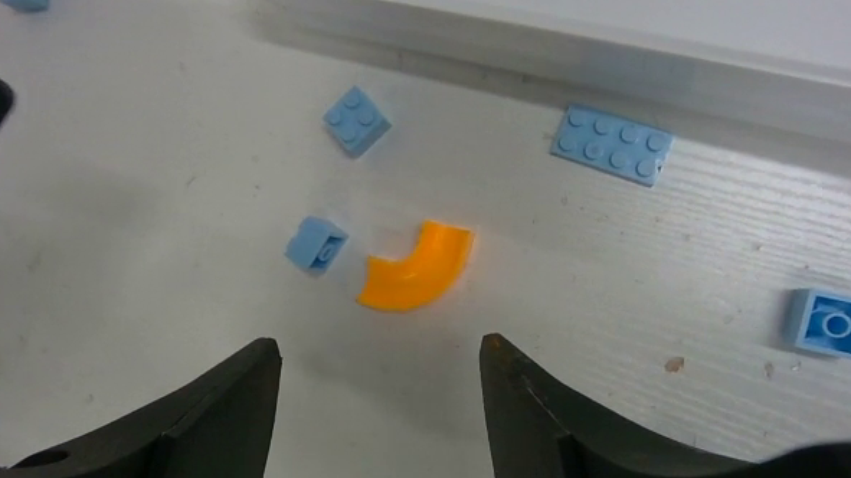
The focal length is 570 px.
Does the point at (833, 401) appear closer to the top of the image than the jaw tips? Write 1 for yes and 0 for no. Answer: 0
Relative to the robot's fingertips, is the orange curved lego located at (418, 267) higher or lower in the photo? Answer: higher
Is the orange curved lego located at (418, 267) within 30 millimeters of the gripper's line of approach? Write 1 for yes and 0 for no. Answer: 1
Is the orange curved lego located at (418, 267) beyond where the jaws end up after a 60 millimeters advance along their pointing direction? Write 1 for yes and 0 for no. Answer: 0
